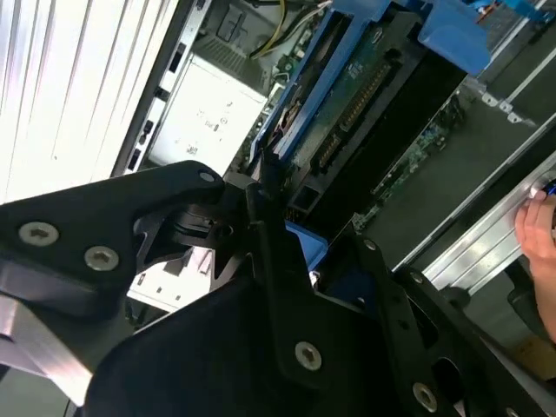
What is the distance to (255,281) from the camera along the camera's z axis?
8.2cm

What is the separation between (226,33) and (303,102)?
325mm

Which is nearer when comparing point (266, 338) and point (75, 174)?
point (266, 338)

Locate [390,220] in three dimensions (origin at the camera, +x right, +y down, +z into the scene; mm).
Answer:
(164, 19, 496)

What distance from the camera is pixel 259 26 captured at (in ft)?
1.381

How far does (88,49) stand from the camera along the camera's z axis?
0.451 meters

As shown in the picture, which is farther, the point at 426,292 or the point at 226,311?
the point at 426,292

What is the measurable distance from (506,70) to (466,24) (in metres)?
0.435

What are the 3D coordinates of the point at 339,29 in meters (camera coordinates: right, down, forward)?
(0.028, -0.079, 0.152)

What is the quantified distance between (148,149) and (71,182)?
0.295 metres

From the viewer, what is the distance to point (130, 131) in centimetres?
32.7

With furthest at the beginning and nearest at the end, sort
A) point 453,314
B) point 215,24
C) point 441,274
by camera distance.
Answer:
point 441,274
point 215,24
point 453,314

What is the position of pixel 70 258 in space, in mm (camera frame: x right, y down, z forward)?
(-38, 10, 64)

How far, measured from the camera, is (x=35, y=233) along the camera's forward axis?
6.5cm

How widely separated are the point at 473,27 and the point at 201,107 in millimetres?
271

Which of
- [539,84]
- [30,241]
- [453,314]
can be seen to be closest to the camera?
[30,241]

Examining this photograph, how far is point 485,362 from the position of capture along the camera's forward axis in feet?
0.292

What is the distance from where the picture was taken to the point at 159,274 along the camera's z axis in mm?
662

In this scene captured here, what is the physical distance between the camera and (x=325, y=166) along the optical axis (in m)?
0.116

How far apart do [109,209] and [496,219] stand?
0.645 m

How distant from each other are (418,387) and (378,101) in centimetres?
7.7

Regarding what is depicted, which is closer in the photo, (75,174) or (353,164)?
(353,164)

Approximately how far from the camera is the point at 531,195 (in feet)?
1.762
